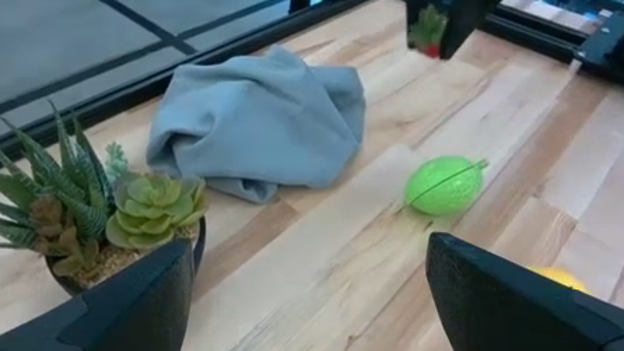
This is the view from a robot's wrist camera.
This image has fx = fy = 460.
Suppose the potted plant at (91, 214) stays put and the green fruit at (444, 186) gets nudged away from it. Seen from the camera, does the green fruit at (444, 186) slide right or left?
right
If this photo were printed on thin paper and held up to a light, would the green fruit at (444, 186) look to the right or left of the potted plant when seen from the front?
right
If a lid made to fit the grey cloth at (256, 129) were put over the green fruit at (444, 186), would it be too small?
no
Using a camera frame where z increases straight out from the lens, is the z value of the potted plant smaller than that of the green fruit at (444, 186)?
yes
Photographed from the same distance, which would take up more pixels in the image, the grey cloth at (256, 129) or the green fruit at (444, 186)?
the grey cloth
